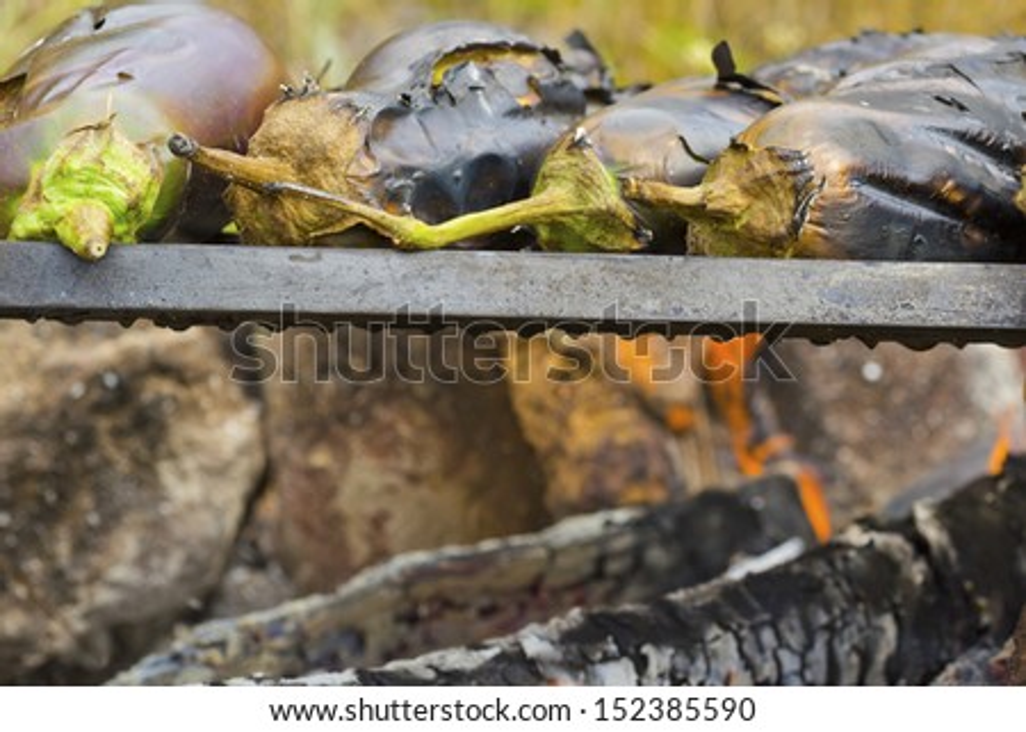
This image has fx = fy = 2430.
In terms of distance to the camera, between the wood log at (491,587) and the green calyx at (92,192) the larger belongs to the wood log.
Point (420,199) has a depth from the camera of 88.0 cm.
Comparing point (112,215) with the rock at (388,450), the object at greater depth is the rock at (388,450).
